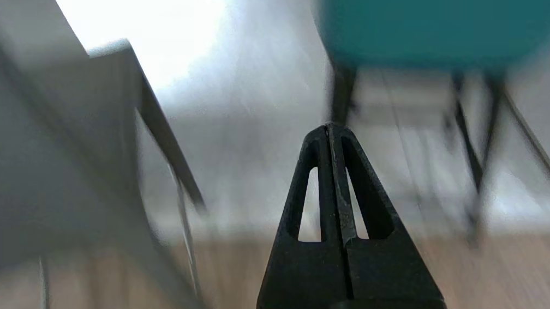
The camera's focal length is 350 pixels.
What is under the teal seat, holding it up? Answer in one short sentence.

Thin dark legs are under the teal seat.

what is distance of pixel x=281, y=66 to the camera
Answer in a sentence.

It's 1527 mm away.

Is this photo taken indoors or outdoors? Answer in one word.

Indoors

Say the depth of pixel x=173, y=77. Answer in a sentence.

It's about 1554 mm away.

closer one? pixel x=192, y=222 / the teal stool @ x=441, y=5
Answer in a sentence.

It's the teal stool @ x=441, y=5.

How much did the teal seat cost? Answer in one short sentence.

The photo doesn't show its price, so I can't tell.

